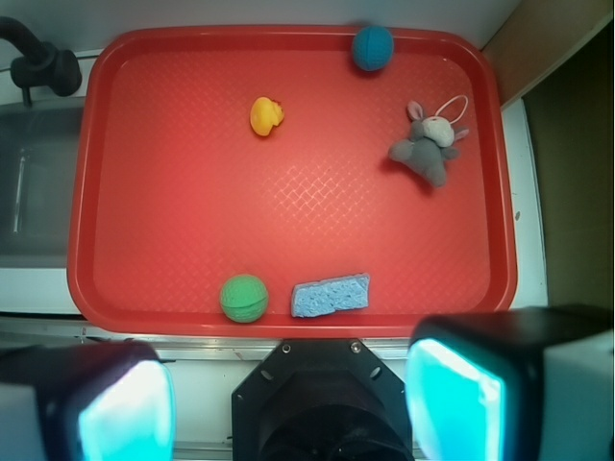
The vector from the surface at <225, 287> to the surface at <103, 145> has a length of 18.9cm.
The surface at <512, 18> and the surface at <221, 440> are 48.0cm apart.
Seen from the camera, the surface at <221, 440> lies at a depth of 27.9cm.
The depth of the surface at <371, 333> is 27.5cm.
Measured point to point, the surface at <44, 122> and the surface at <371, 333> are 38.4cm apart.
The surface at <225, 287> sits 26.7cm from the camera.
